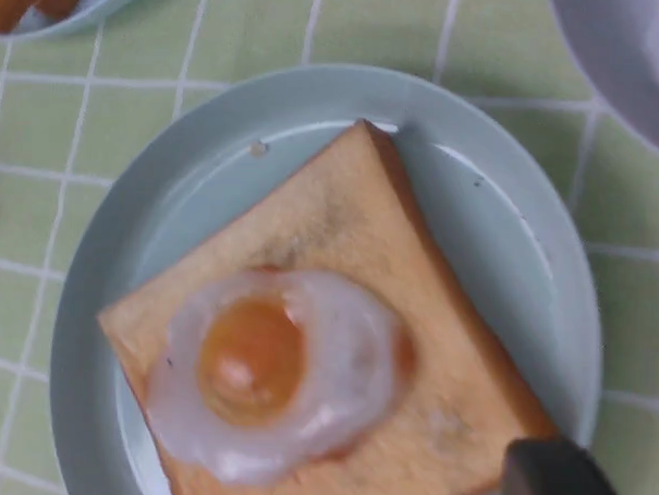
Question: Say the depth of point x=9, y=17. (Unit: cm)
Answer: 37.0

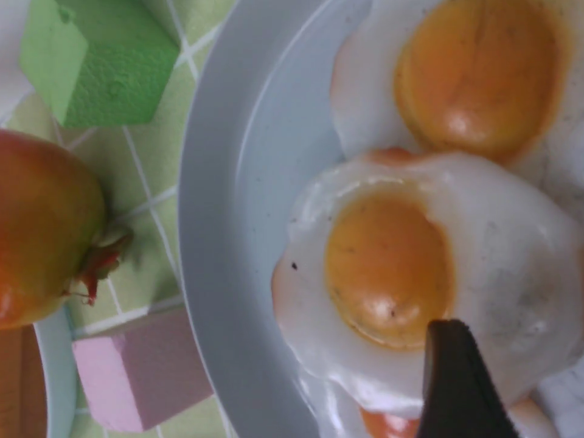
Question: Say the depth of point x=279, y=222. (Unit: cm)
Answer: 18.2

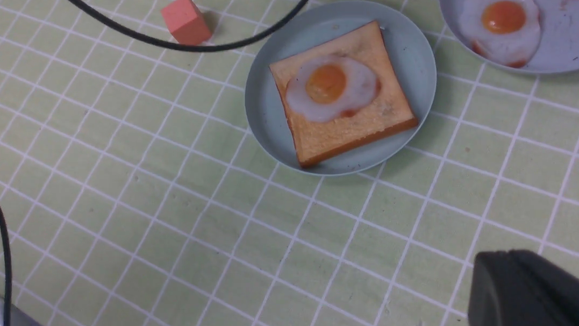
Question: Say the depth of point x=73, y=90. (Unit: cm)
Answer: 59.0

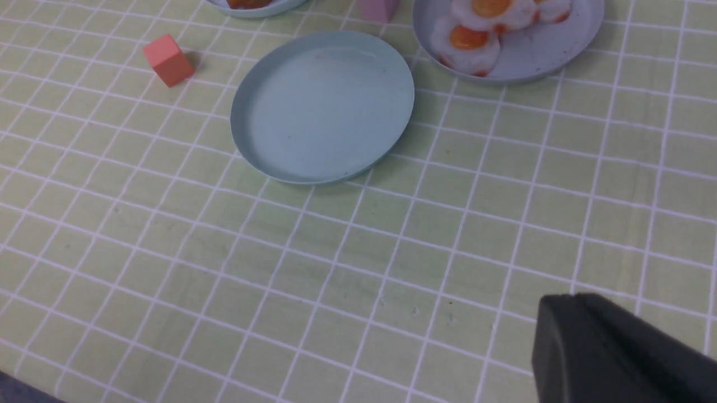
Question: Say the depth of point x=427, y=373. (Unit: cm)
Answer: 39.1

